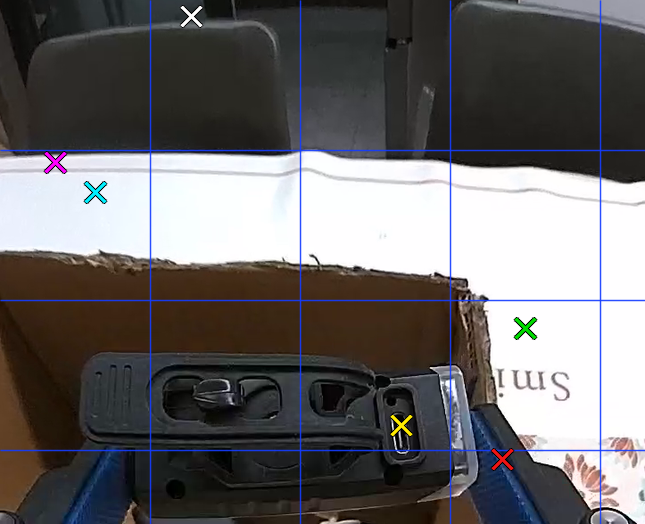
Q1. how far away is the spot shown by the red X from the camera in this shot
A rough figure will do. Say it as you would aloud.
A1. nine centimetres

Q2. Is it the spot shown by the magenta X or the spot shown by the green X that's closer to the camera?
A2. the spot shown by the green X

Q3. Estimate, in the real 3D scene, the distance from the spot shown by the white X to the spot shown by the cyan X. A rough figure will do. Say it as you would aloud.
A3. one hundred seven centimetres

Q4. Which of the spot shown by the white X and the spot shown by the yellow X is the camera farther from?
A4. the spot shown by the white X

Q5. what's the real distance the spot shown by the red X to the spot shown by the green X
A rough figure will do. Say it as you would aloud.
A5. thirty-one centimetres

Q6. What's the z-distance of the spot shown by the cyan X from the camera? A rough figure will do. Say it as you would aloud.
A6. fifty-four centimetres

